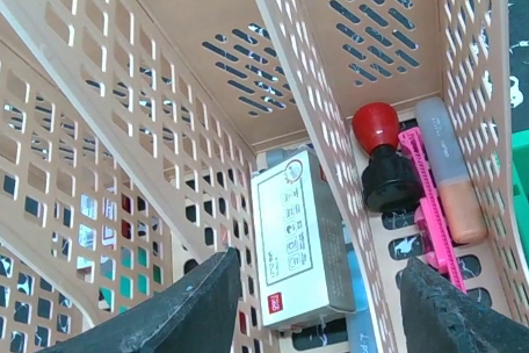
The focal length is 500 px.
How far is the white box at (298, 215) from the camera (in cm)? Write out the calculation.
Actual span ≈ 11.6 cm
Endpoints: (294, 153), (307, 323)
Span in pixels = sqrt((307 - 294)^2 + (323 - 153)^2) = 170 px
Depth = focal length * actual span / span in pixels = 500 * 11.6 / 170 = 34.1 cm
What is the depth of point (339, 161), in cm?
26.7
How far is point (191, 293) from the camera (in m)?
0.11
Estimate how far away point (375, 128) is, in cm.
36.5
